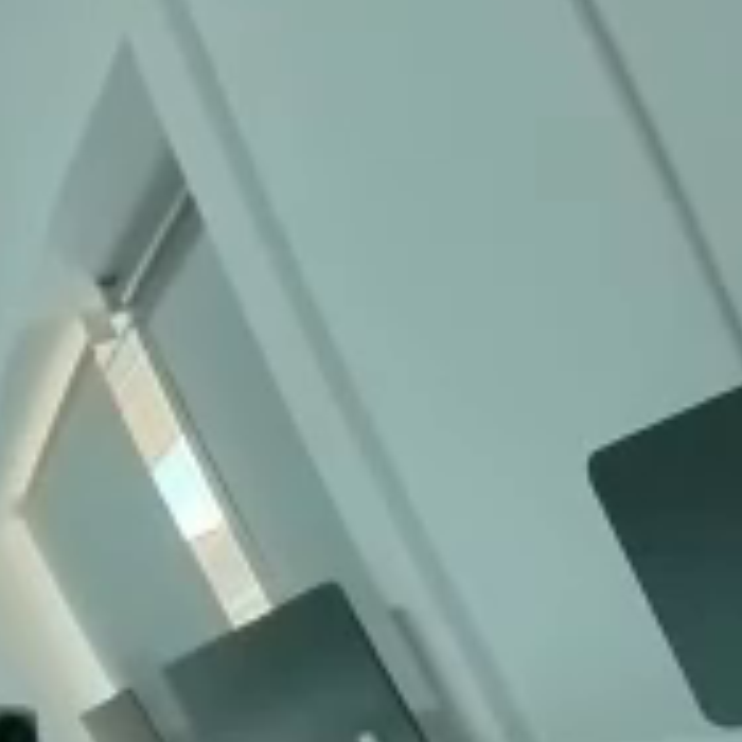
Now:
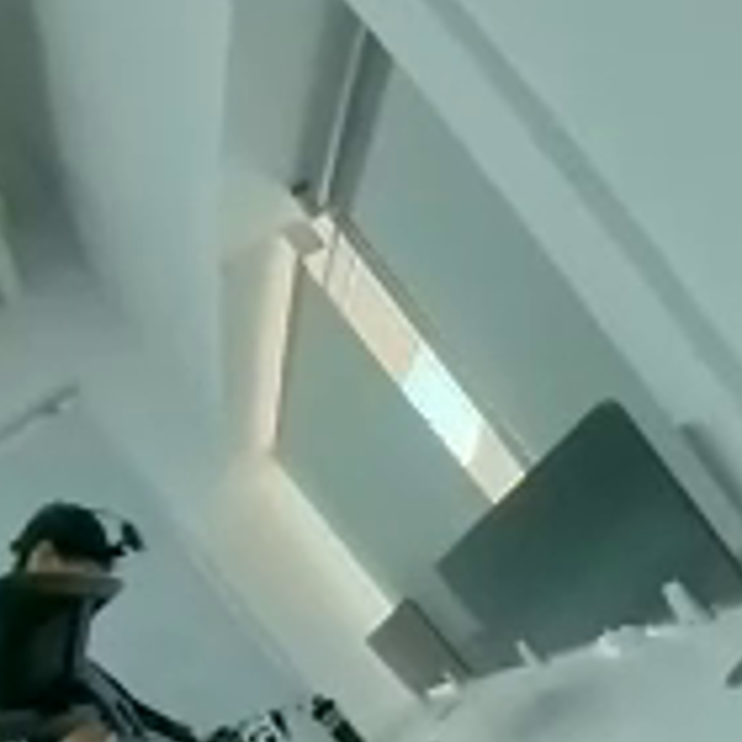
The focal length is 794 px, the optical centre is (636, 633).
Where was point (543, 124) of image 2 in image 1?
[322, 339]
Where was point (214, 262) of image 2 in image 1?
[10, 324]
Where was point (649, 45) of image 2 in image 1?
[414, 311]
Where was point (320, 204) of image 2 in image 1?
[122, 301]
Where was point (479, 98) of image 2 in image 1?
[275, 301]
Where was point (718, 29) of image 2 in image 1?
[465, 320]
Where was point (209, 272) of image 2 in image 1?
[2, 331]
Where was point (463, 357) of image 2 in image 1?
[218, 464]
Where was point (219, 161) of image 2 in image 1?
[40, 243]
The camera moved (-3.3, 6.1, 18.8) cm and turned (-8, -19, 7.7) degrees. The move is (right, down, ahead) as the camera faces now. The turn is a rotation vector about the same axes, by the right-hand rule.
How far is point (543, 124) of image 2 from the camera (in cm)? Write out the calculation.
Same point in image 1: (322, 339)
Lens distortion: too large to triangulate
Depth by eye ≈ 68.5 cm
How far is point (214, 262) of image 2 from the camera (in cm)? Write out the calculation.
Same point in image 1: (10, 324)
Lens distortion: too large to triangulate
Depth by eye ≈ 144.9 cm
